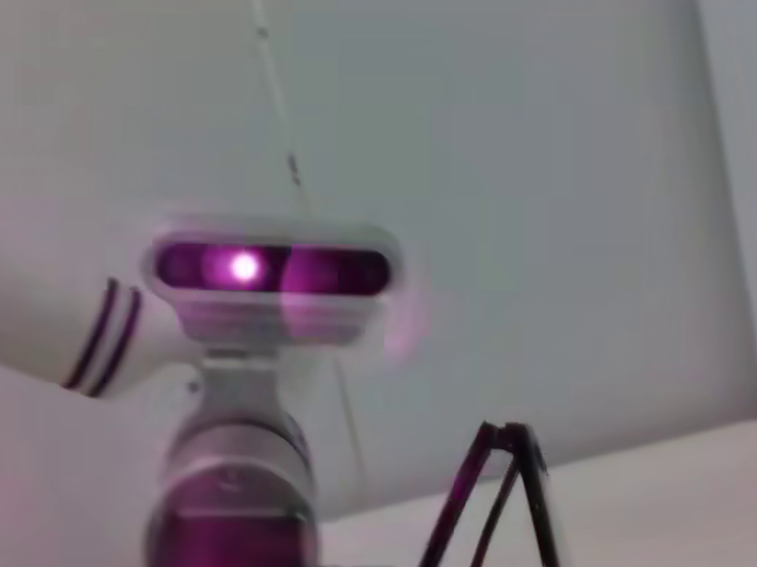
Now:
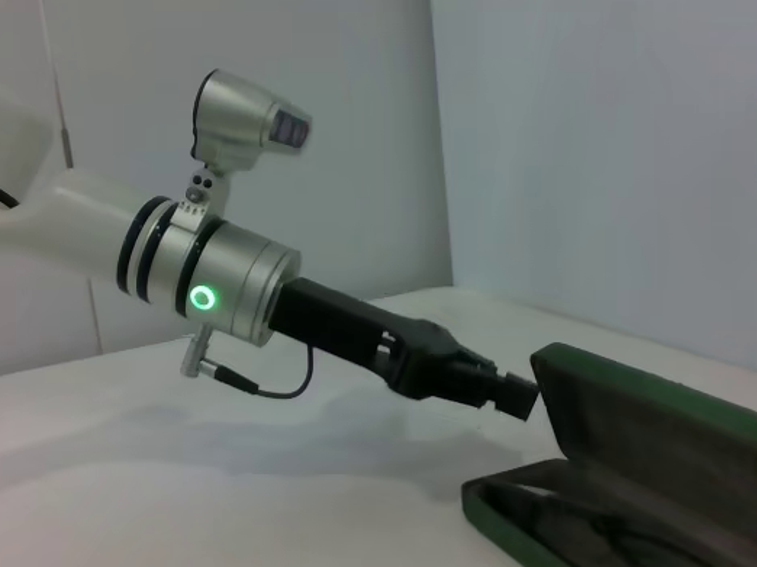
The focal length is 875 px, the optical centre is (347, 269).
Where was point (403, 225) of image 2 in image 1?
[700, 350]
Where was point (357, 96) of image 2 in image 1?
[635, 211]
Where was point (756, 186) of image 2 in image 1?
out of view
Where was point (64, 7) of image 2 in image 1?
[316, 164]
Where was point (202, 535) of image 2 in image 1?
out of view
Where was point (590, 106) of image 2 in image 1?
out of view
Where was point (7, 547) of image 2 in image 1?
out of view
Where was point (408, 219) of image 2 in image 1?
[705, 342]
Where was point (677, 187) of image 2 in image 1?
out of view
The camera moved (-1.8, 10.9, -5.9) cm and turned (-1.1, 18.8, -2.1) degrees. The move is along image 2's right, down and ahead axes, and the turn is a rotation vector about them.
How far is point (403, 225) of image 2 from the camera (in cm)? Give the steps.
In image 1: (700, 350)
Lens distortion: small
Corrected for the turn = (700, 350) rotated by (1.1, -18.8, 2.1) degrees = (393, 335)
Disparity in y = 335 − 225 = 110 px
Pixels from centre = 335 − 269 = 66 px
Depth = (focal length × move down − pixels from centre × move ahead) / disparity = (875 × 10.9 − 66 × (-5.9)) / 110 = (9537.5 − (-389.4)) / 110 = 9926.9 / 110 = 90.2 cm
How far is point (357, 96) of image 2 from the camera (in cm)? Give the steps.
In image 1: (635, 211)
Lens distortion: small
Corrected for the turn = (635, 211) rotated by (1.1, -18.8, 2.1) degrees = (340, 202)
Disparity in y = 202 − 96 = 106 px
Pixels from centre = 202 − 269 = -67 px
Depth = (focal length × move down − pixels from centre × move ahead) / disparity = (875 × 10.9 − (-67) × (-5.9)) / 106 = (9537.5 − 395.3) / 106 = 9142.2 / 106 = 86.2 cm
